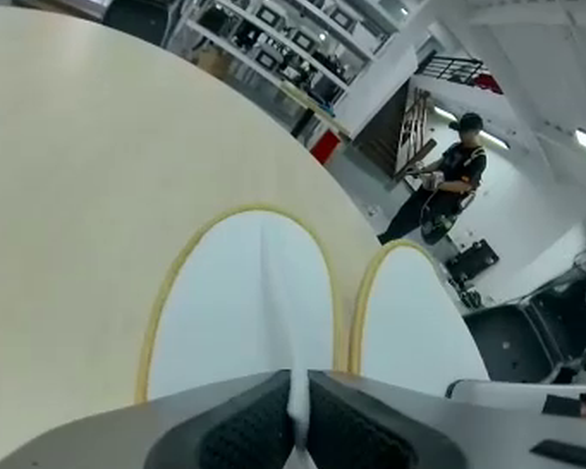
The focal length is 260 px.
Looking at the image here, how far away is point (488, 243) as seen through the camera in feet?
14.523

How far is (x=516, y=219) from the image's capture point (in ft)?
13.329

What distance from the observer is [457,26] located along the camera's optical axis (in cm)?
259.7

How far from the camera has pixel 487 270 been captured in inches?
168.07

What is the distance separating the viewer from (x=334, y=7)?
7.749ft

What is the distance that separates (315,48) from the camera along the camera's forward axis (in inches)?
106.89

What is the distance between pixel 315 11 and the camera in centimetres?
233.4

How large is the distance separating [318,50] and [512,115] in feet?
13.954

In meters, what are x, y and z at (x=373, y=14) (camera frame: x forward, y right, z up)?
(2.461, 0.915, 2.587)

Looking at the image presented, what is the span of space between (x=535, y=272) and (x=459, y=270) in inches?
56.92

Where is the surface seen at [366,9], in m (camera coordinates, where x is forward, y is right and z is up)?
(2.439, 0.831, 2.636)

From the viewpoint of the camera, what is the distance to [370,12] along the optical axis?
8.117 ft

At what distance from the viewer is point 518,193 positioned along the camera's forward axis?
417.5 cm

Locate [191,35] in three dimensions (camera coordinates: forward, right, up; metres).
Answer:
(2.904, -1.361, 2.670)
